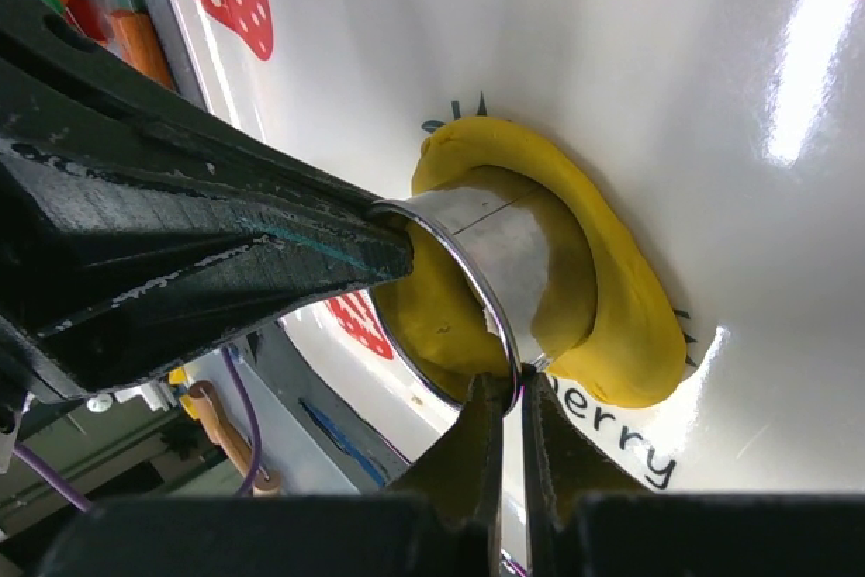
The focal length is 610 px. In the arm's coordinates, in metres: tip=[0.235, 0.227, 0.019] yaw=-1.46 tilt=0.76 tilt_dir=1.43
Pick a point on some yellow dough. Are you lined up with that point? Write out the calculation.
Yellow dough: at (625, 363)
Where the gripper would land if lowered vertically: (562, 348)
Gap right in the picture: about 0.020 m
Gap up in the picture: about 0.010 m (measured parallel to the ground, though from here the point appears below the landing spot)
Picture right, in the arm's axes = (cos(yaw), sin(yaw)) = (cos(-1.46), sin(-1.46)) = (0.111, -0.994)
Picture up, in the arm's axes = (-sin(yaw), cos(yaw)) = (0.994, 0.111)
Move = gap right * picture right + gap up * picture up = 0.020 * (0.111, -0.994) + 0.010 * (0.994, 0.111) = (0.012, -0.019) m
New position = tip + move = (0.235, 0.227) + (0.012, -0.019) = (0.247, 0.208) m
Length of the move = sqrt(0.012^2 + (-0.019)^2) = 0.022 m
Lined up (within 0.02 m)? 0.022 >= 0.02, so no
